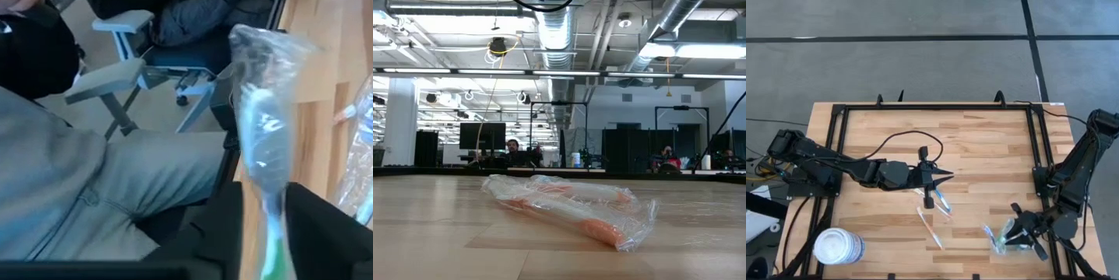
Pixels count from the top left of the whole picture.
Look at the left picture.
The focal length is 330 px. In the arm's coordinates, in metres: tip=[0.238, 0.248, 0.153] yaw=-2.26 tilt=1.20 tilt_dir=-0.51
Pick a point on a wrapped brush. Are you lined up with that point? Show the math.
Wrapped brush: pixel (262, 148)
Spot straight below the gripper: (265, 194)
Error right in the picture ≈ 0.005 m
Error up in the picture ≈ 0.005 m
Picture right, in the arm's axes = (cos(yaw), sin(yaw)) = (cos(-2.26), sin(-2.26)) = (-0.636, -0.772)
Picture up, in the arm's axes = (-sin(yaw), cos(yaw)) = (0.772, -0.636)
Move = error right × picture right + error up × picture up = 0.005 × (-0.636, -0.772) + 0.005 × (0.772, -0.636) = (0.001, -0.007) m
Goal = tip + move = (0.238, 0.248) + (0.001, -0.007) = (0.239, 0.241) m
Length of the move = √(0.001² + (-0.007)²) = 0.007 m
Lined up (within 0.02 m)? 0.007 < 0.02, so yes
